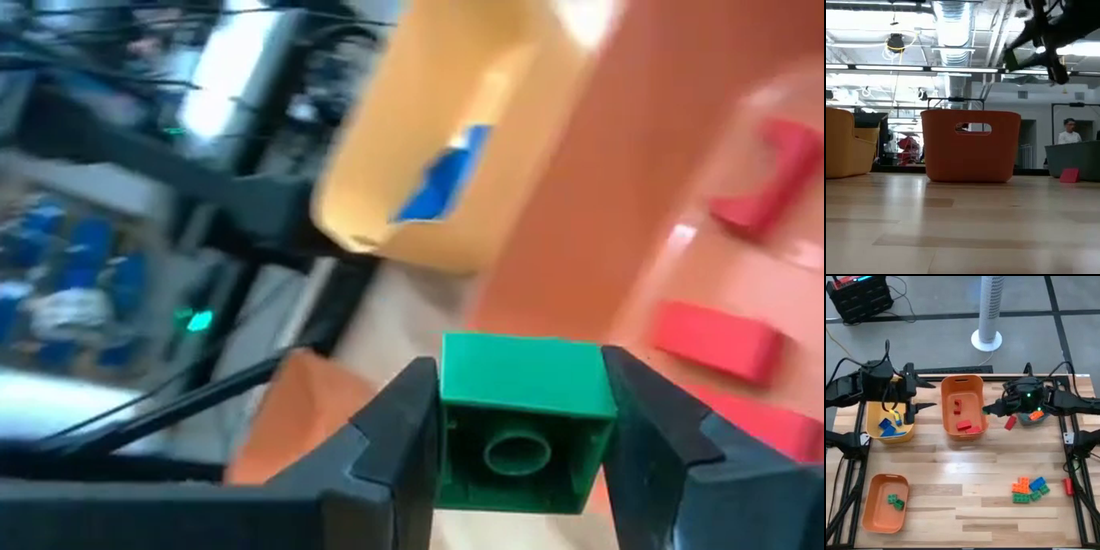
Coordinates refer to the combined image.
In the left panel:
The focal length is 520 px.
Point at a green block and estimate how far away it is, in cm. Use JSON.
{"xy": [525, 421], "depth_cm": 9.5}
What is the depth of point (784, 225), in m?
0.290
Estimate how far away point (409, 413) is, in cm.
7.8
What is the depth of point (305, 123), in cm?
94.4
